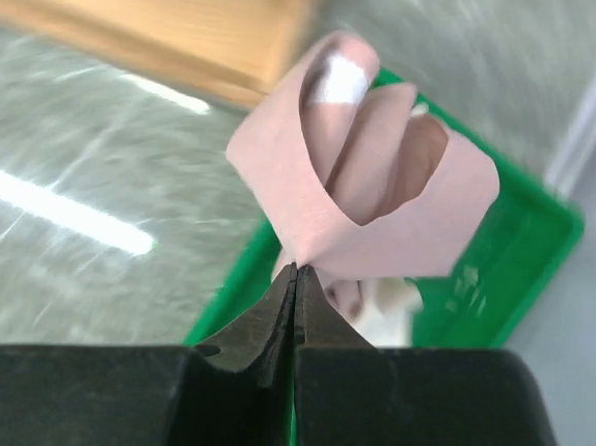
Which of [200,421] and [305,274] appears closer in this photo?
[200,421]

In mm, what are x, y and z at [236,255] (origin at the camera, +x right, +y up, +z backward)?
(-61, -32, -407)

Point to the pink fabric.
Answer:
[368, 194]

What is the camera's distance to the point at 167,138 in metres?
0.388

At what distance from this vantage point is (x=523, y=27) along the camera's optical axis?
0.385m

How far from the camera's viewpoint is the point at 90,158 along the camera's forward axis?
1.272ft

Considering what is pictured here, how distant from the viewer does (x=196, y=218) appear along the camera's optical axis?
1.312 ft

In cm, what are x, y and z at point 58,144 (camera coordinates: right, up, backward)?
(-22.2, 7.3, -38.5)

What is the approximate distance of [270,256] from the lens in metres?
0.393

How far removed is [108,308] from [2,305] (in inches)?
3.96

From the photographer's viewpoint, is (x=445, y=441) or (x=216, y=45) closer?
(x=445, y=441)

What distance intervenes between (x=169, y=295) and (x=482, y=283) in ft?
1.048

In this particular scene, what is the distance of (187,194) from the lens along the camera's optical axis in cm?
39.6

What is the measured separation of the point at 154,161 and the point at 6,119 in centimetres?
13.6

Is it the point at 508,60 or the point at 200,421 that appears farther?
the point at 508,60

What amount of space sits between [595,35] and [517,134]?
12.2cm

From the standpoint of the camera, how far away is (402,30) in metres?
0.382

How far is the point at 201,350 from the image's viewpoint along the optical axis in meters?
0.074
